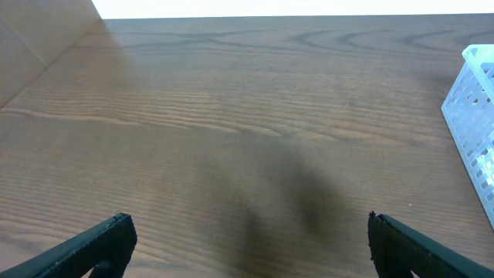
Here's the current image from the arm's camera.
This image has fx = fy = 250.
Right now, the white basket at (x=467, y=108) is 325 millimeters from the gripper tips.
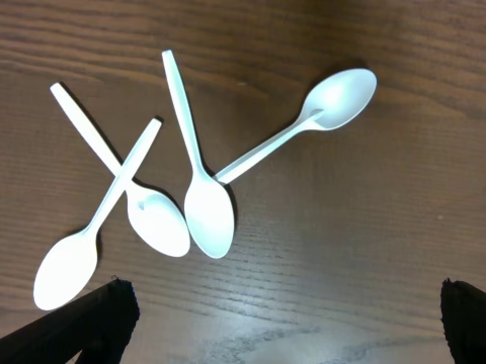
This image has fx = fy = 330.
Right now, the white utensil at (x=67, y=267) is 236 millimeters from the gripper tips.
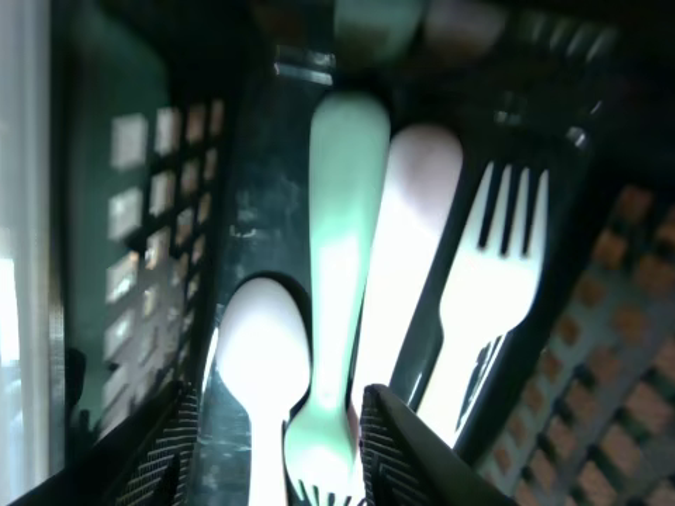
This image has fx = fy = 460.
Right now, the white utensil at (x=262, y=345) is 58 millimeters from the gripper tips.
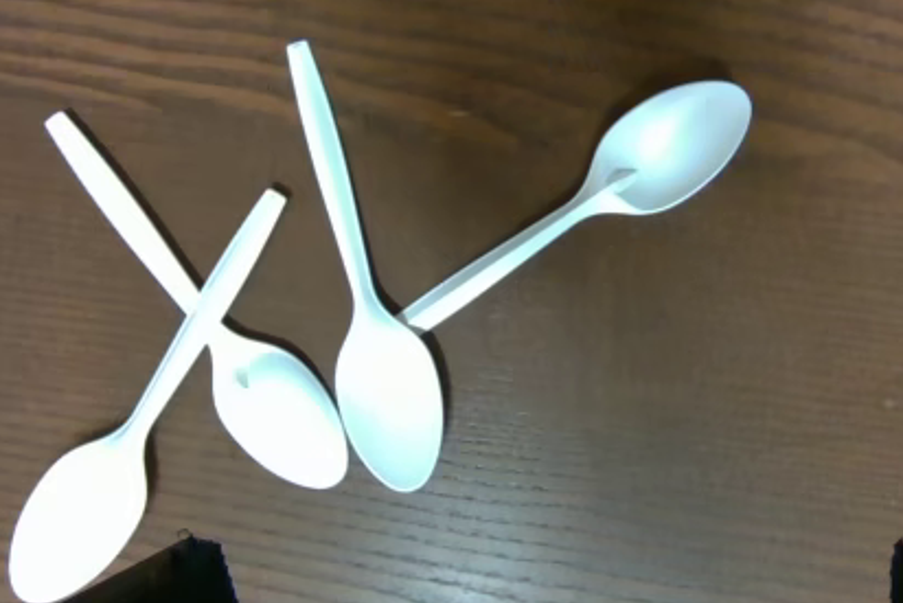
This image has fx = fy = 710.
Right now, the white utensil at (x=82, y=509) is 236 millimeters from the gripper tips.
